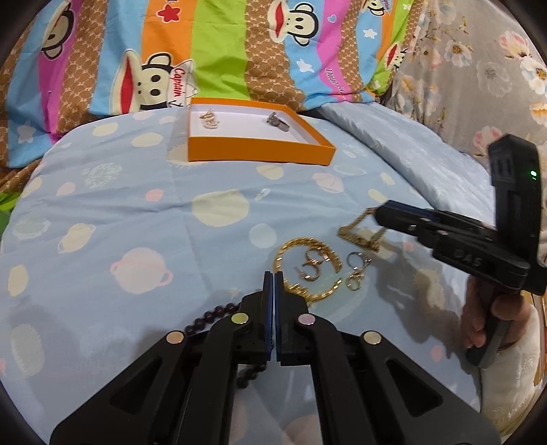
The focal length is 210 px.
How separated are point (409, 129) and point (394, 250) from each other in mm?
781

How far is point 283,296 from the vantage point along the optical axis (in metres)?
0.09

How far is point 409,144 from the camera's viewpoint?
0.49 metres

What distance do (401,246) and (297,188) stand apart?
14.6cm

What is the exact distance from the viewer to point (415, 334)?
0.463 feet

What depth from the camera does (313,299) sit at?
0.15 m

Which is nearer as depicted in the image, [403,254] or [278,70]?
[403,254]

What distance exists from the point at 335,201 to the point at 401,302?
5.42 inches

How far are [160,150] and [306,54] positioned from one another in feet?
1.95

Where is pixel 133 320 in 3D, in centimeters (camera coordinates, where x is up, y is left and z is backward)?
(-6.5, 9.3, -10.5)

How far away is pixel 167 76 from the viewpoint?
14.06 inches

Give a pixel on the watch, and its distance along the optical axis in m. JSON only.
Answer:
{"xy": [362, 234], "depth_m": 0.215}

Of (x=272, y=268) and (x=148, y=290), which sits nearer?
(x=148, y=290)

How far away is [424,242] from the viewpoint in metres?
0.12

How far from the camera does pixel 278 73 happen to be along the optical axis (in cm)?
48.5

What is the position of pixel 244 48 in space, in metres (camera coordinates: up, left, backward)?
(0.463, 0.075, -0.414)

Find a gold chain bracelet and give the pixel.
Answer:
(309, 245)

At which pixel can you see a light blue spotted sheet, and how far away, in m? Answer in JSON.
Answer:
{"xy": [137, 223], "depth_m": 0.157}

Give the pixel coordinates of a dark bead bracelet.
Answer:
[212,315]

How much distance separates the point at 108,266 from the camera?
0.12m
